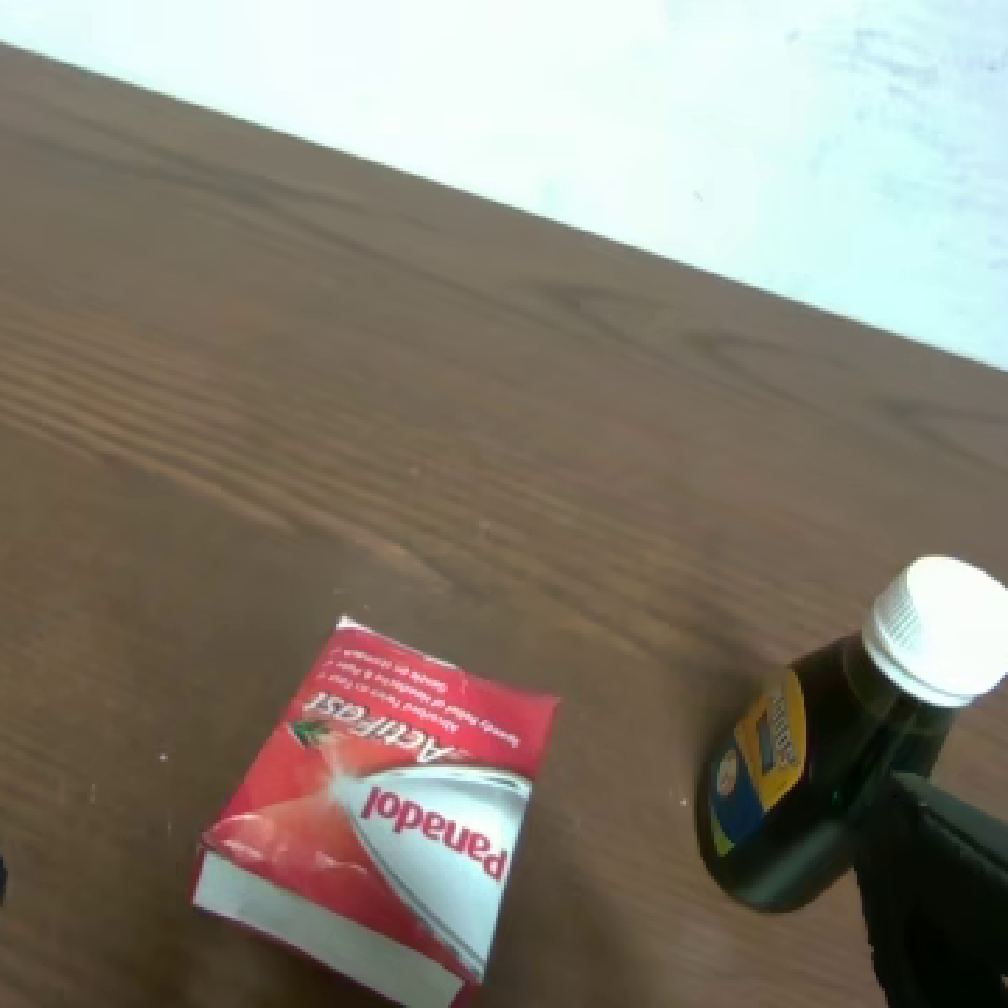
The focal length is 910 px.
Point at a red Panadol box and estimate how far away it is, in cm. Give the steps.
Location: (359, 844)
Edges: (252, 764), (511, 863)
Size in the image = √((511 − 252)² + (863 − 764)²) = 277 px
True size ≈ 6.8 cm
Depth = focal length × true size / size in the image = 910 × 6.8 / 277 = 22.3 cm
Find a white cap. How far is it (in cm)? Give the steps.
Location: (945, 634)
Edges: (895, 580), (996, 681)
Size in the image = √((996 − 895)² + (681 − 580)²) = 143 px
True size ≈ 3.0 cm
Depth = focal length × true size / size in the image = 910 × 3.0 / 143 = 19.1 cm
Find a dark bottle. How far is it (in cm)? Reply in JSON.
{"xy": [852, 718], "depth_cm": 22.1}
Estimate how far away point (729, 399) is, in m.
0.475
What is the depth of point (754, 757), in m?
0.255
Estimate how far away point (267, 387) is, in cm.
39.8
